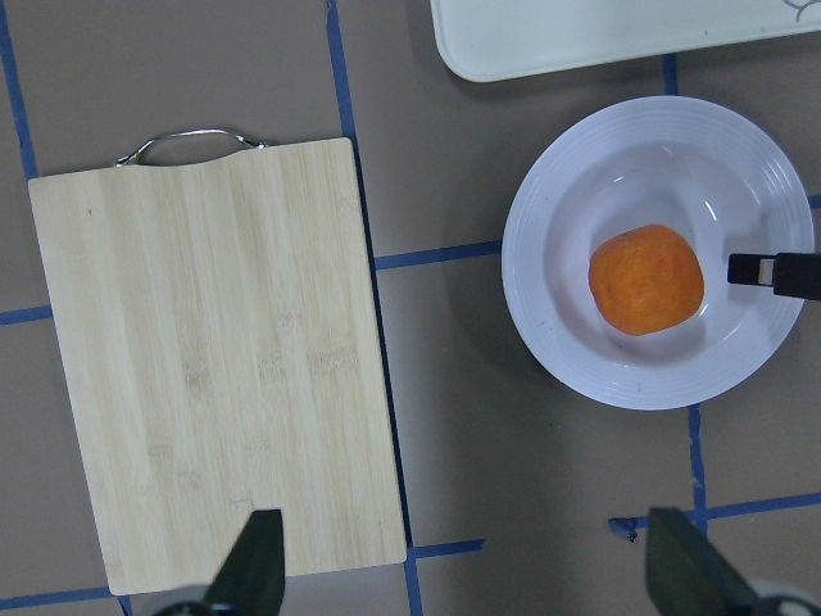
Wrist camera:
Prompt: Camera view: the white round plate seen at [683, 163] left or right of the gripper?
Response: Right.

Prompt: Distance of the orange seen at [645, 279] from the gripper fingertips? Round it.
Response: About 29 centimetres.

Prompt: Tool tip moves 40 centimetres along its heading. Still short of the white round plate seen at [683, 163] afterwards? Answer yes or no.
Response: No.

Prompt: Up or down, and how much, to bring the fingers in line with the white round plate seen at [683, 163] in the wrist camera picture? Round it.
Response: 13 centimetres up.

